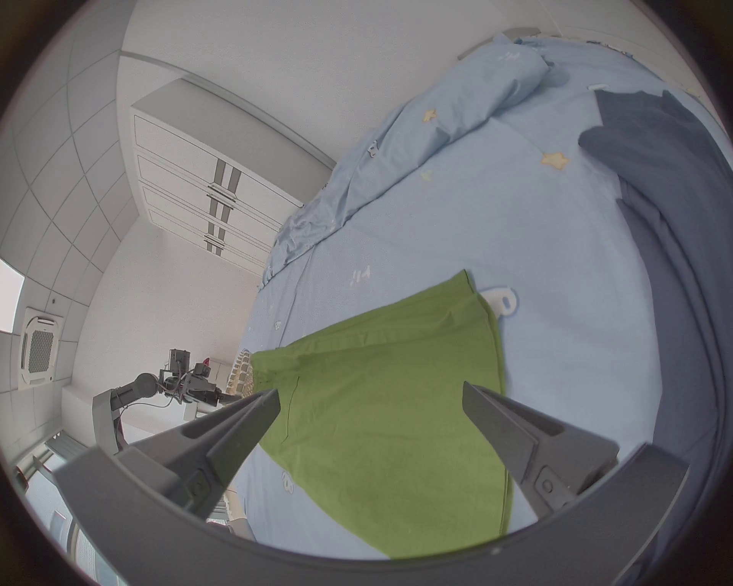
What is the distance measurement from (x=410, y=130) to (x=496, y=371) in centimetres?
46.4

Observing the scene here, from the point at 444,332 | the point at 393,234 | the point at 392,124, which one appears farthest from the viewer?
the point at 392,124

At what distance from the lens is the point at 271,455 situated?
0.268 metres

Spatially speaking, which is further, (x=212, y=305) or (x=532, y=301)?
(x=212, y=305)

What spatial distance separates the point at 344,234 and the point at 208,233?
200.9cm

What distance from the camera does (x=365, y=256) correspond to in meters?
0.369

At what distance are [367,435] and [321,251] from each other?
0.496m

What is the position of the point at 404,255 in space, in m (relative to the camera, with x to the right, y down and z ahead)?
(0.056, -0.056, 0.285)

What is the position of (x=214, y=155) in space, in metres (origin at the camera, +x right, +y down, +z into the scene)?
(-0.937, -0.860, 0.874)

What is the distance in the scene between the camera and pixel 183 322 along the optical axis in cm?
231.9

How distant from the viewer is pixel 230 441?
49 mm

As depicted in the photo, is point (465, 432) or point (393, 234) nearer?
point (465, 432)

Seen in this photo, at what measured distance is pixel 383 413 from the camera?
18.9 centimetres

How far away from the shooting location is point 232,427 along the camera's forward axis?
54 mm

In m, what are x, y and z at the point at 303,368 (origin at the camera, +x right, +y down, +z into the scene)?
(-0.102, 0.122, 0.306)

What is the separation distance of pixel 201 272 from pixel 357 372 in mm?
2932

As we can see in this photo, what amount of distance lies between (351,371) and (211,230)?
7.082 ft

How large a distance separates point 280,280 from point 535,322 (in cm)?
91.1

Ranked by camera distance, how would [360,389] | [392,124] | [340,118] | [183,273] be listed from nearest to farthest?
[360,389]
[392,124]
[340,118]
[183,273]

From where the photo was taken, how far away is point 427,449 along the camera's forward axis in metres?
0.141

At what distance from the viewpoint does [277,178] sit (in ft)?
3.642

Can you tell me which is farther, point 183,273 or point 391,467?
point 183,273

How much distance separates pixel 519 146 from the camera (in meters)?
0.187
